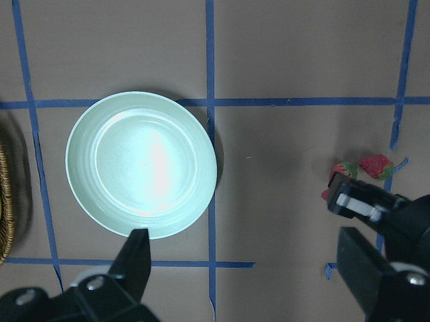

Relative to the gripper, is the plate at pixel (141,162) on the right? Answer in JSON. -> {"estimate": false}
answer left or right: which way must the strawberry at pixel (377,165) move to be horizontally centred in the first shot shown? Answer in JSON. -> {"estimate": "left"}
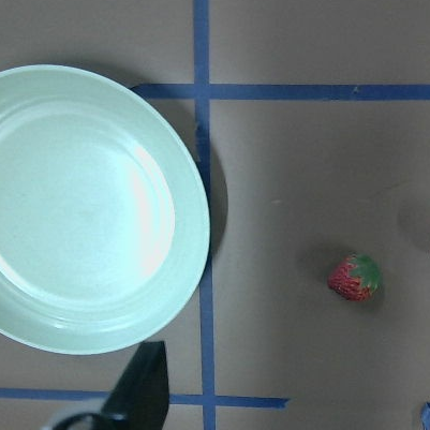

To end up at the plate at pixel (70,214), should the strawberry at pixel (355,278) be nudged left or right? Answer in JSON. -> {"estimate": "left"}
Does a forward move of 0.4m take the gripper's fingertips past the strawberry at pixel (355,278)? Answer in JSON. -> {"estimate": true}
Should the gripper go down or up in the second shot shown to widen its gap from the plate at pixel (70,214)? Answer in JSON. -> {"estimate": "down"}
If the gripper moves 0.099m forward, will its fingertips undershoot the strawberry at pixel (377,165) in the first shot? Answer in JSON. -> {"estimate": true}
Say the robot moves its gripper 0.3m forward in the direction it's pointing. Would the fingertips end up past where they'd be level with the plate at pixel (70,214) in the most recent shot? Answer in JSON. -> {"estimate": true}
